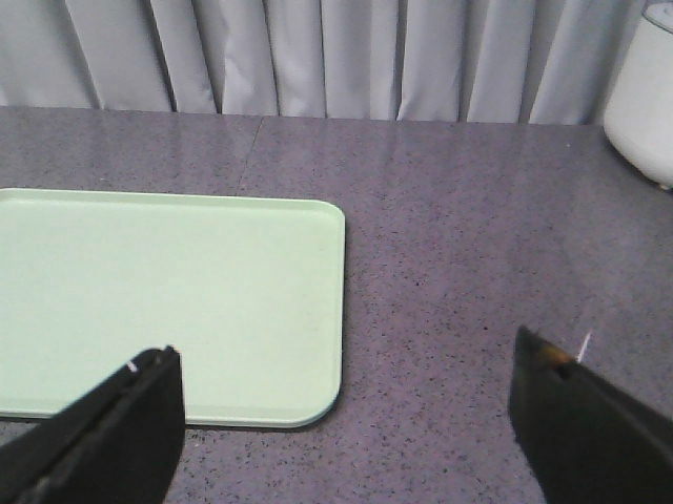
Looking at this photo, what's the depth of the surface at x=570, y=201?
Somewhere near 56.6cm.

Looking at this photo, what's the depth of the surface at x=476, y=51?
Somewhere near 67.3cm.

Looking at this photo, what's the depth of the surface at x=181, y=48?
Somewhere near 69.1cm.

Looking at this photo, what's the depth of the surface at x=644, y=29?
Somewhere near 57.3cm.

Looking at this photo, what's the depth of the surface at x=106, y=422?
Somewhere near 8.4cm.

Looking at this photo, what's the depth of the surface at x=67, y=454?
Somewhere near 7.4cm.

